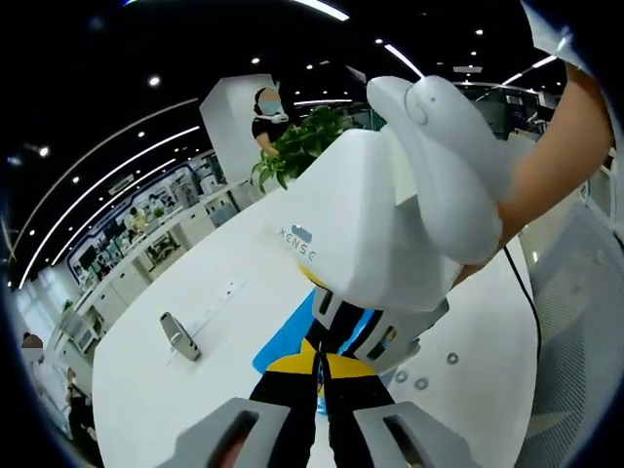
- Is the point at (258, 231) set back farther from the camera than the point at (202, 217)? (Y/N)
- N
- Taking 1.1 m as the threshold, is the point at (280, 175) beyond it from the camera? (Y/N)
- N
- Who's farther from the camera here, the point at (464, 343) or the point at (260, 304)?
- The point at (260, 304), by depth.
- Guess how far the point at (191, 239) is from the lens.
- Depth: 2.046 m.
- I want to know how far the point at (443, 409) is from the camera.
- Close to 0.146 m.
